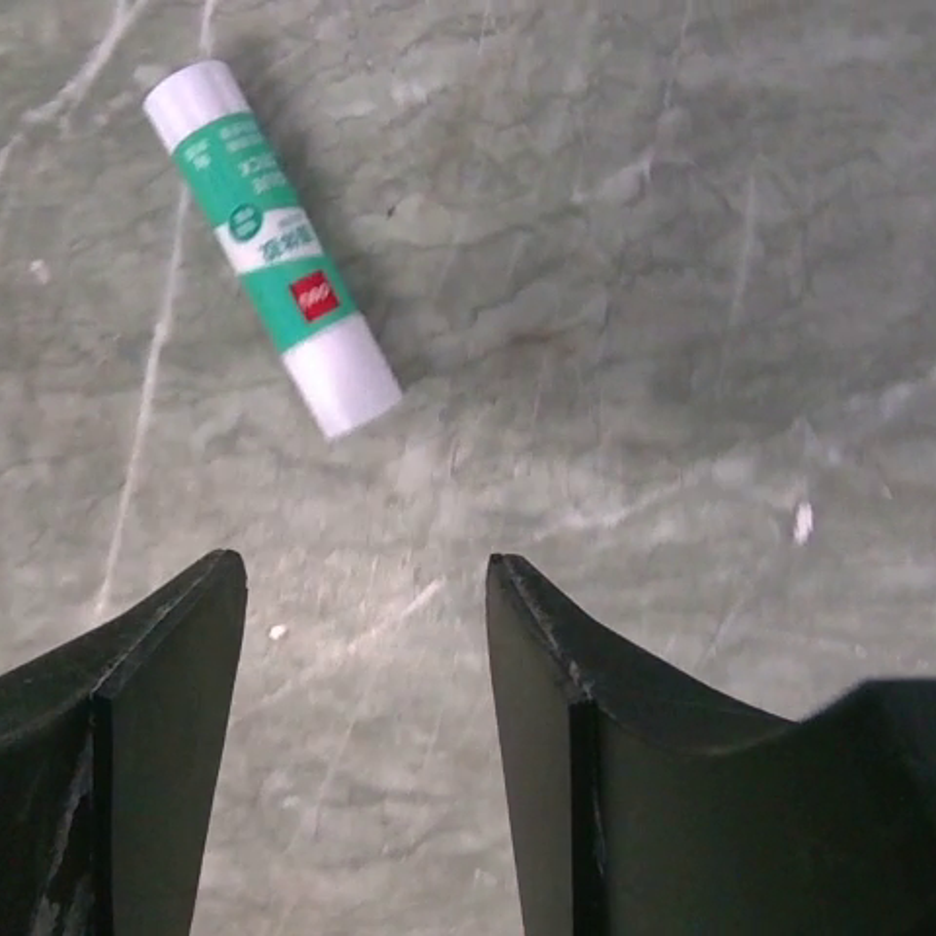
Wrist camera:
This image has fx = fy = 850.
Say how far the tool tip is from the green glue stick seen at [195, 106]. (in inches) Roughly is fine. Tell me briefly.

My estimate: 4 inches.

